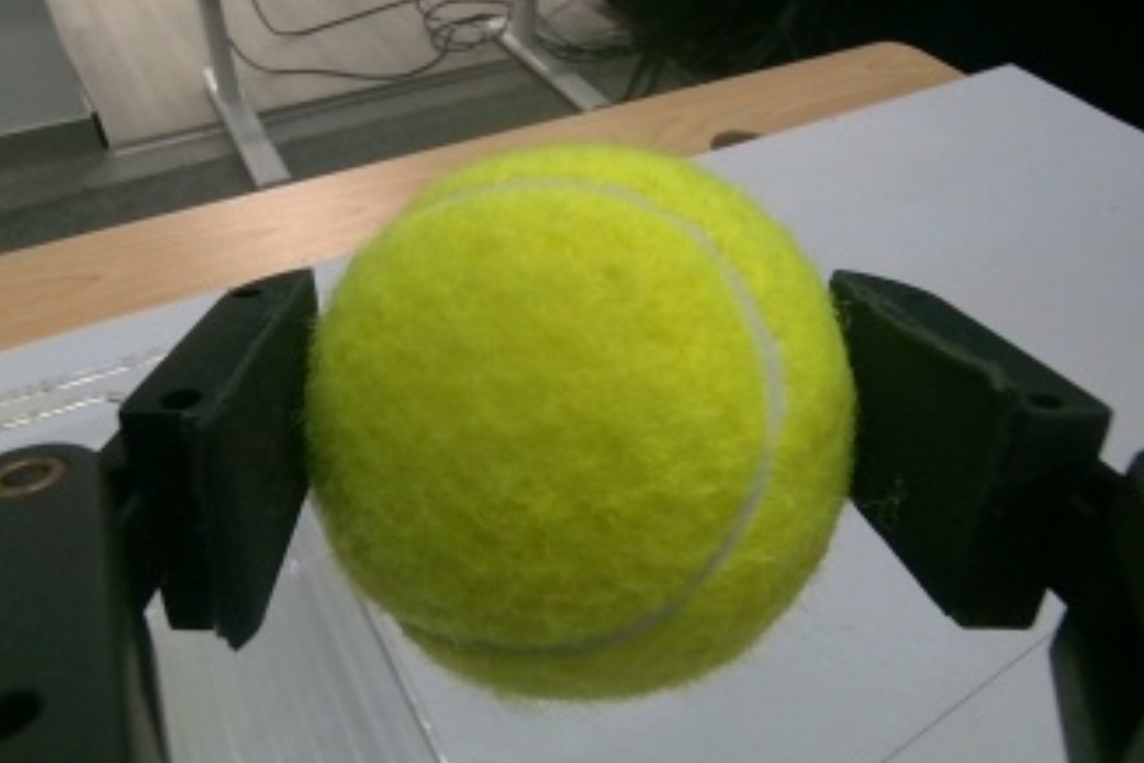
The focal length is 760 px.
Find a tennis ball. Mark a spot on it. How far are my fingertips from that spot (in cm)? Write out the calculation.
Where the fingertips would meet: at (554, 355), depth ≈ 10.8 cm
Tennis ball: at (578, 397), depth ≈ 7.9 cm
Forward = object depth - fingertip depth = 7.9 - 10.8 = -2.9 cm
Right of the fingertips ≈ 0.1 cm
Down from the fingertips ≈ 0.6 cm
Total distance = √(forward² + right² + down²) = √((-2.9)² + 0.1² + 0.6²) = 3.0 cm
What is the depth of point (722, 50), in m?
1.792
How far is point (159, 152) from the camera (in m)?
1.619
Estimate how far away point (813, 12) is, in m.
1.456
